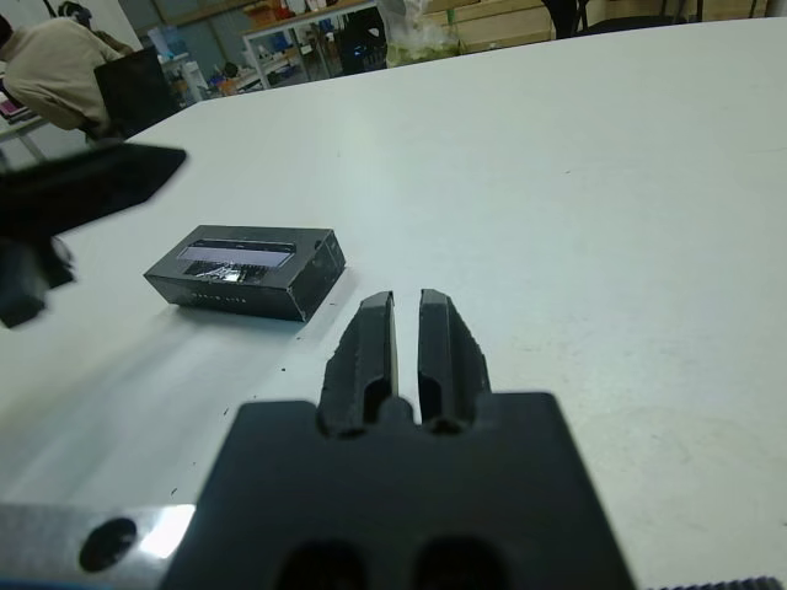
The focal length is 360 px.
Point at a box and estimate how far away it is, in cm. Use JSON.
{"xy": [252, 271], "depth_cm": 20.8}
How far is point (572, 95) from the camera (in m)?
0.350
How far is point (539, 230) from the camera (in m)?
0.213
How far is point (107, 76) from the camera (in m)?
1.578
